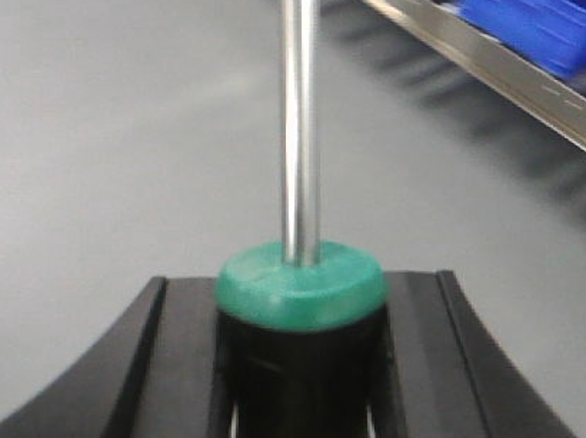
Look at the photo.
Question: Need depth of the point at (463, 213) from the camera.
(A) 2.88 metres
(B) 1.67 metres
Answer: (B) 1.67 metres

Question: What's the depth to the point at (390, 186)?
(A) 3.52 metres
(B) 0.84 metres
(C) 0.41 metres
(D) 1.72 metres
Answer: (D) 1.72 metres

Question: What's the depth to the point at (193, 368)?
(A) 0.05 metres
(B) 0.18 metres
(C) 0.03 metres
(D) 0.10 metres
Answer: (D) 0.10 metres

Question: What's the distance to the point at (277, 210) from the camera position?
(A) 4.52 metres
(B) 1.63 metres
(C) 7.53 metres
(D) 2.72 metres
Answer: (B) 1.63 metres

